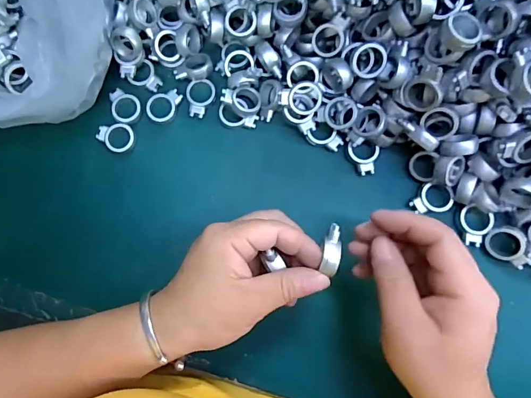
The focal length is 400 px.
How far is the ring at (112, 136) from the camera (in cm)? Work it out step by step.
Edge pixels: (95, 137), (134, 137)
True size: about 3.4 cm
Apparent size = 134 - 95 = 39 px
Distance from the camera = focal length * true size / apparent size = 400 * 3.4 / 39 = 34.9 cm
